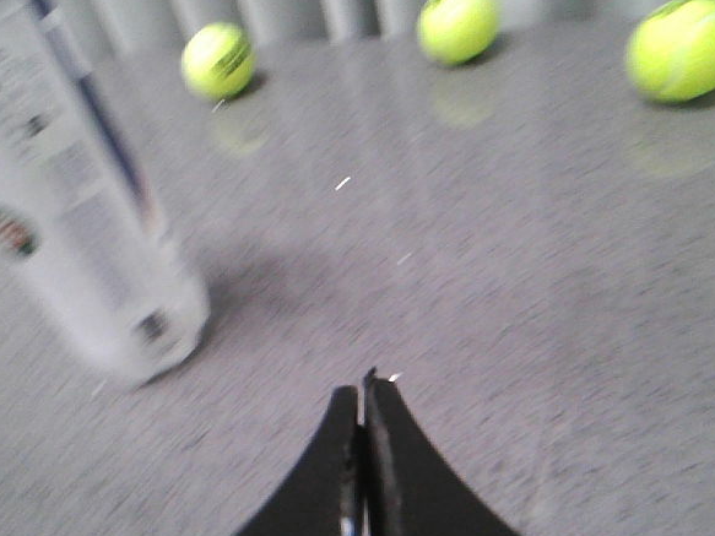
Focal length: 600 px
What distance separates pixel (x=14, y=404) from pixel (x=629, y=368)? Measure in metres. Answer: 0.334m
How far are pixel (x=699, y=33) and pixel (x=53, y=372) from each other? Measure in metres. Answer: 0.434m
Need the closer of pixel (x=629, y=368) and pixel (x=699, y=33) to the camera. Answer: Pixel (x=629, y=368)
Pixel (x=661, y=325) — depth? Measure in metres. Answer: 0.274m
